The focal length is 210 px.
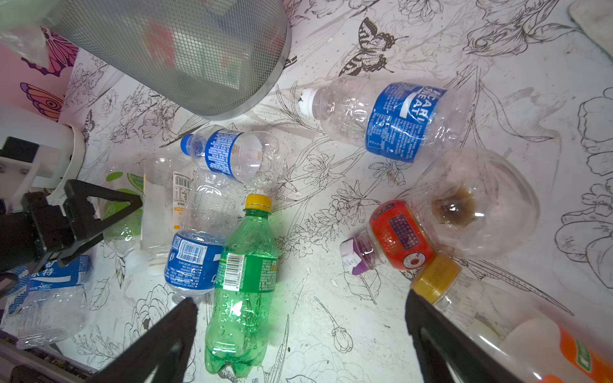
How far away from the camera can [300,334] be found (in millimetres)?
231

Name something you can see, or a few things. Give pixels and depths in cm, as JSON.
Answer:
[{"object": "red bottle", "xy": [395, 237], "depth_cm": 17.1}, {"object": "green bottle", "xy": [245, 281], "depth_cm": 20.5}]

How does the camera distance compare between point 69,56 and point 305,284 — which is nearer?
point 305,284

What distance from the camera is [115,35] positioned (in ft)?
0.612

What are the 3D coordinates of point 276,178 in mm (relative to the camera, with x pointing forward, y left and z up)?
(262, 30, 10)

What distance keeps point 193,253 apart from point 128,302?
20.6 cm

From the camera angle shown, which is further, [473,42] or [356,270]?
[473,42]

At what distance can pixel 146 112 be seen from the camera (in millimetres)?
417

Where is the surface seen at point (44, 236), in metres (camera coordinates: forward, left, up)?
(0.228, 0.271, -0.048)

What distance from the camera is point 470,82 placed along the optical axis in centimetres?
22.5

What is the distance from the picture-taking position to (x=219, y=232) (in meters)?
0.249

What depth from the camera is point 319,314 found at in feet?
0.750

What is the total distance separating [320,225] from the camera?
24.9 centimetres

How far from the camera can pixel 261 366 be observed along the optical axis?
0.784 ft

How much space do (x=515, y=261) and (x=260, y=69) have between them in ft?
1.084

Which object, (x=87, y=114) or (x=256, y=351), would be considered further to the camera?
(x=87, y=114)

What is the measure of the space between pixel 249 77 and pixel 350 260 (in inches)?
9.63

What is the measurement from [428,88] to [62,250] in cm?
39.9
